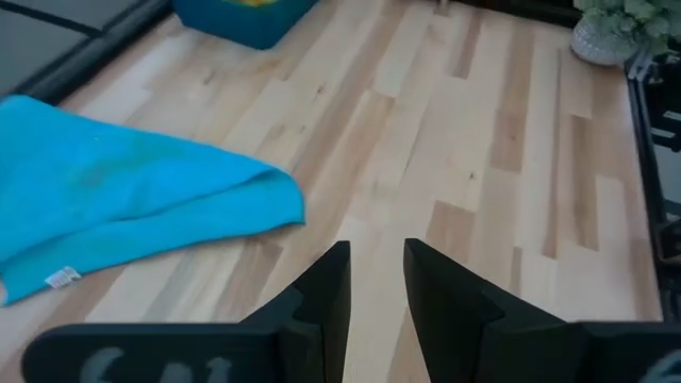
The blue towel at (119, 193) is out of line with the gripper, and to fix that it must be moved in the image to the right.
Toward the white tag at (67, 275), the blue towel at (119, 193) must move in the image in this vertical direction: down.
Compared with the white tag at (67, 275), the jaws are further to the right in the image.
